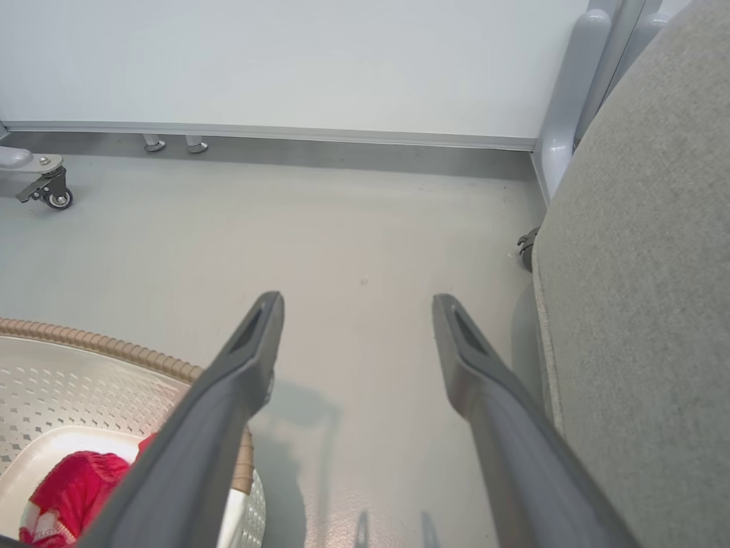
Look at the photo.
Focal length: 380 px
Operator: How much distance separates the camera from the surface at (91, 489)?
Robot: 27.0 centimeters.
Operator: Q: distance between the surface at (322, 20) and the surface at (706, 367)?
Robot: 49.3 centimeters.
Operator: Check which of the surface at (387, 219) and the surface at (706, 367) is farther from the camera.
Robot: The surface at (387, 219).
